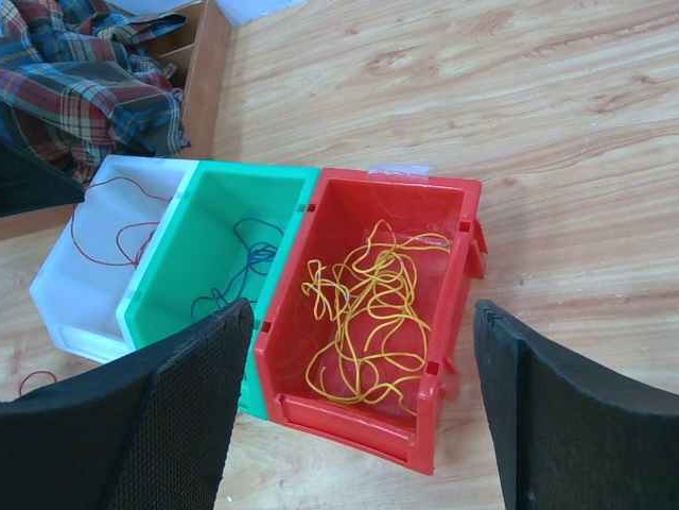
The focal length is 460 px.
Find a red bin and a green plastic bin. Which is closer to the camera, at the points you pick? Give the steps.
Red bin: pixel (431, 204), depth ≈ 31.5 cm
Green plastic bin: pixel (234, 191), depth ≈ 39.3 cm
Compare the depths: 31.5 < 39.3
Answer: red bin
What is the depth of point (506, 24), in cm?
44.9
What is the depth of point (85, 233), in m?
0.422
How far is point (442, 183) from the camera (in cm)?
30.0
